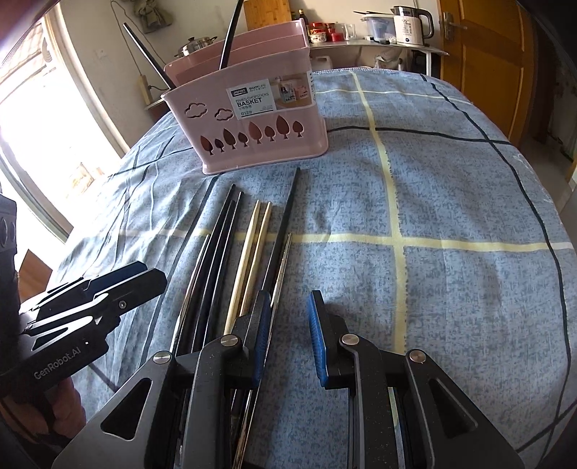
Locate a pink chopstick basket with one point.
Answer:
[252,119]

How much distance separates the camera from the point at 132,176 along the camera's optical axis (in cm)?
30.9

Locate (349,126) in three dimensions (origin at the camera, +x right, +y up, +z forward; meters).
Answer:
(0.073, 0.136, 0.228)

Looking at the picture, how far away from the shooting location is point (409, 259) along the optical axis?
0.409ft

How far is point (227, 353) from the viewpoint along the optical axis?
7.1 cm

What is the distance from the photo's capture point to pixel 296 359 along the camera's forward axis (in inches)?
4.34

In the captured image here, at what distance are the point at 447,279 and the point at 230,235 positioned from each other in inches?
6.28

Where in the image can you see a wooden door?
(483, 54)

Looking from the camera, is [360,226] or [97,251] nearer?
[360,226]

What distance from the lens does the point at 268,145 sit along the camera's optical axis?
0.687ft

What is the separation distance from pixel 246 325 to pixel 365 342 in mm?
51

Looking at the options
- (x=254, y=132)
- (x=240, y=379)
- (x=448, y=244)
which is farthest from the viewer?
(x=254, y=132)

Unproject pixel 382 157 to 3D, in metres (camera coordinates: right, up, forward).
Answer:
(0.089, 0.080, 0.184)

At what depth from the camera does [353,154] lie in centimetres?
19.4

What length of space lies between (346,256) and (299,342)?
60 mm

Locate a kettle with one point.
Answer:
[411,20]

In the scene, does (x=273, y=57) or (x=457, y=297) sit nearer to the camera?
(x=457, y=297)

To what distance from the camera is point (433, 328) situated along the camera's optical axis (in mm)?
99

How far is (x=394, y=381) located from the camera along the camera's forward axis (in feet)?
0.209

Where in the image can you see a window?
[43, 126]

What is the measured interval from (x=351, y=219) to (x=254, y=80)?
14.1cm
